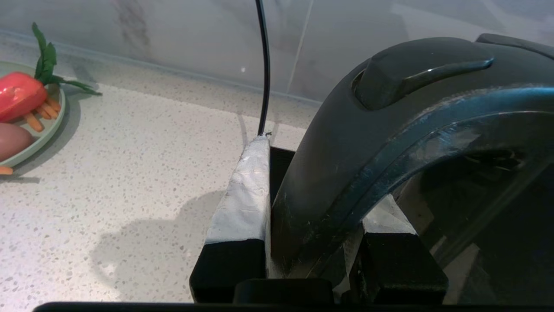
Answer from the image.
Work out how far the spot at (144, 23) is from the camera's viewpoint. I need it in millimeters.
About 352 millimeters
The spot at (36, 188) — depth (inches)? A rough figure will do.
About 12 inches
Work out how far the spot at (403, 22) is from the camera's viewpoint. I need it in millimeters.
About 325 millimeters
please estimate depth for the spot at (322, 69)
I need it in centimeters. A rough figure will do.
About 38 centimeters
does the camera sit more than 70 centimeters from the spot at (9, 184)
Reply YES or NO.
NO
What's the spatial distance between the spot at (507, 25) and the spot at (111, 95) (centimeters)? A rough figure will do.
About 52 centimeters
